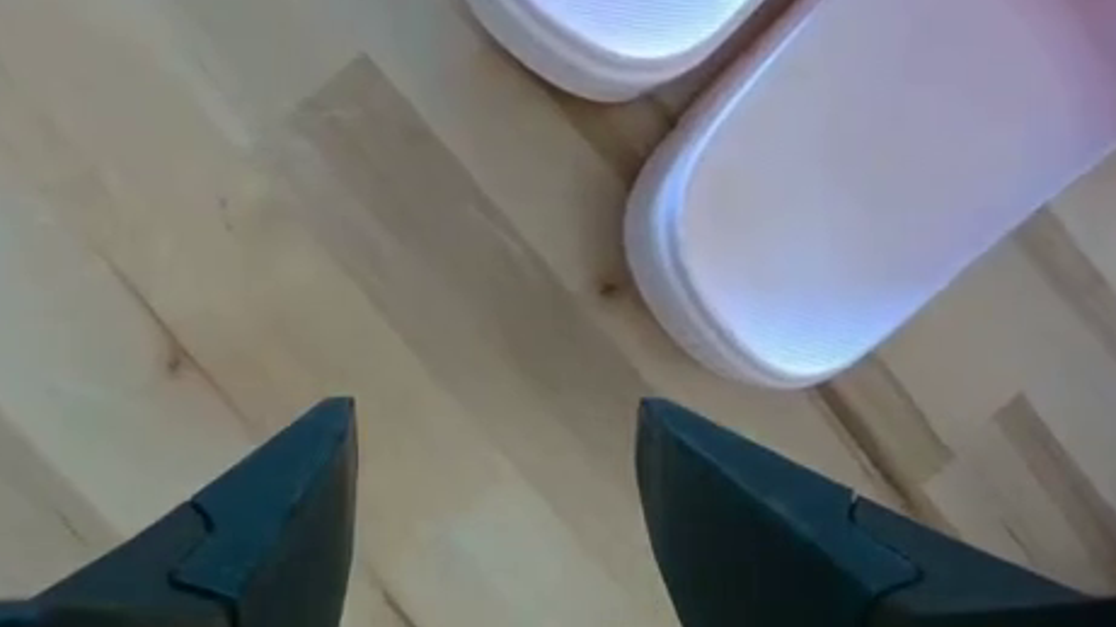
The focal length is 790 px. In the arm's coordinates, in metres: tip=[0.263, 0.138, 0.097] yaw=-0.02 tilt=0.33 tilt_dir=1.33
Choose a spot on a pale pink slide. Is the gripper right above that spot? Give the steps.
Pale pink slide: pixel (996, 47)
Going straight down, the gripper lands at: (453, 351)
Error right in the image ≈ 0.141 m
Error up in the image ≈ 0.081 m
Image right, in the arm's axes = (cos(yaw), sin(yaw)) = (cos(-0.02), sin(-0.02)) = (1.000, -0.020)
Image up, in the arm's axes = (-sin(yaw), cos(yaw)) = (0.020, 1.000)
Move = error right × image right + error up × image up = 0.141 × (1.000, -0.020) + 0.081 × (0.020, 1.000) = (0.143, 0.078) m
New position = tip + move = (0.263, 0.138) + (0.143, 0.078) = (0.406, 0.216) m
Distance to move = √(0.143² + 0.078²) = 0.163 m
Lined up (within 0.02 m)? 0.163 ≥ 0.02, so no
